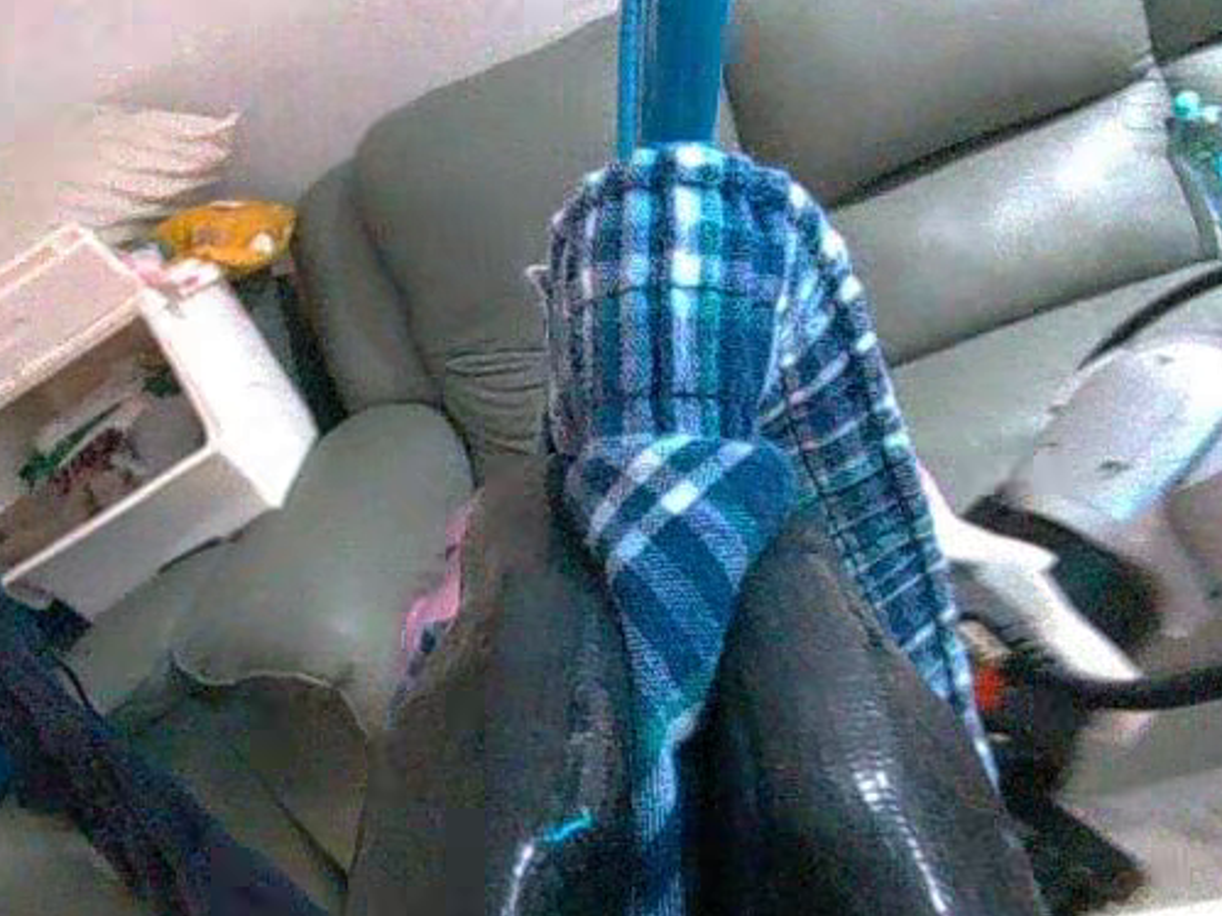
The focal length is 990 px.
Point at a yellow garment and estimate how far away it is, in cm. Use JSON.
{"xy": [246, 246], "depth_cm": 135.6}
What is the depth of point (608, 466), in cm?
7.1
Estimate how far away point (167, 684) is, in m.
0.985
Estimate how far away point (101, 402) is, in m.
1.243
